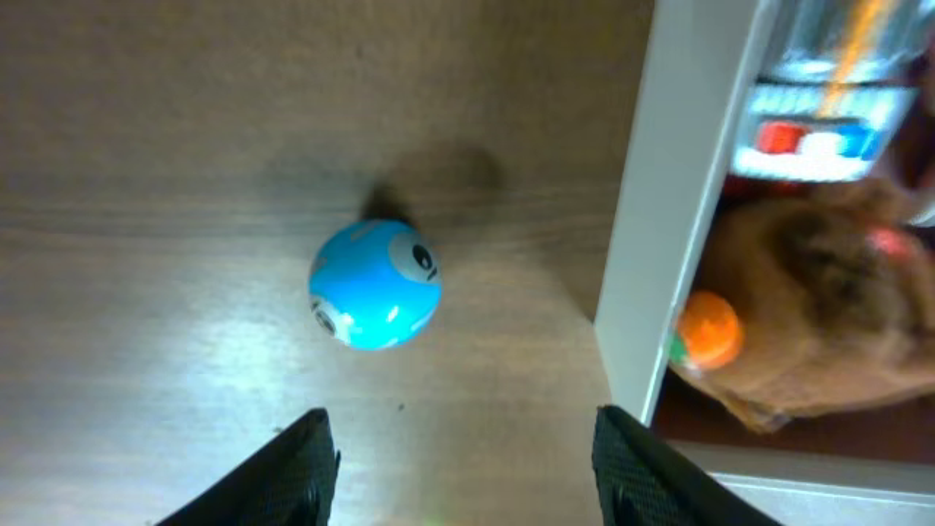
(1) Would the gripper have to move left or right to meet the blue ball seen at (374, 279)?
Options: left | right
Solution: left
(2) how far do the fingers have to go forward to get to the blue ball seen at (374, 279)
Options: 0.060 m | 0.101 m | 0.035 m | 0.171 m
Solution: 0.101 m
